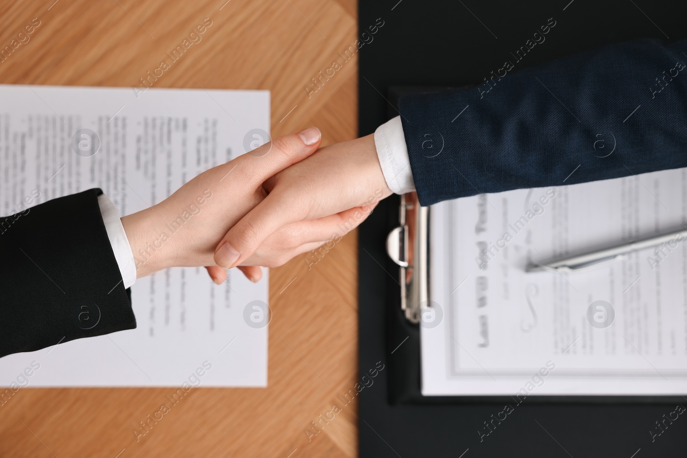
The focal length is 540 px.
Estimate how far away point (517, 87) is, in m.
0.301
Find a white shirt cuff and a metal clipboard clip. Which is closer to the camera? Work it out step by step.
White shirt cuff: at (118, 240), depth ≈ 32.1 cm
Metal clipboard clip: at (411, 254), depth ≈ 39.6 cm
Compare the depths: 32.1 < 39.6
Closer: white shirt cuff
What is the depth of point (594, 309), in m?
0.400
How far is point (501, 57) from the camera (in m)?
0.407
